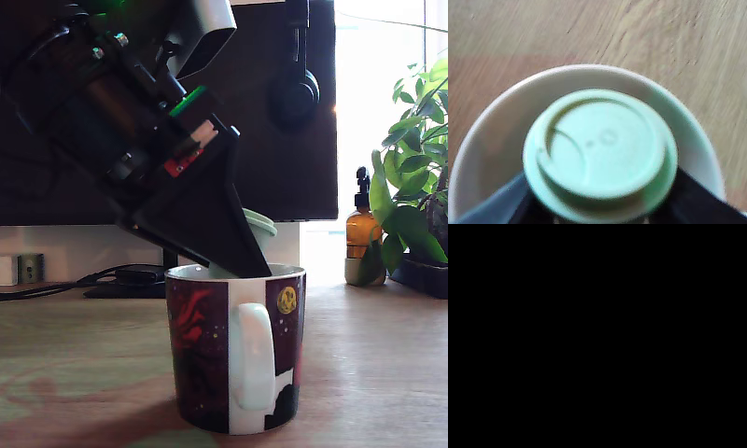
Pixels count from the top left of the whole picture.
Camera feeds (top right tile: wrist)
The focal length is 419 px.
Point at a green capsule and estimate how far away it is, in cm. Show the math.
Pixel: (598, 151)
Opposite edges: (546, 108), (649, 211)
Apparent size = √((649 − 546)² + (211 − 108)²) = 146 px
Actual size ≈ 3.3 cm
Depth = focal length × actual size / apparent size = 419 × 3.3 / 146 = 9.5 cm
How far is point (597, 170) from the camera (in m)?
0.091
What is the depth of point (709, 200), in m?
0.094
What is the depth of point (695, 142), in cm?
13.2
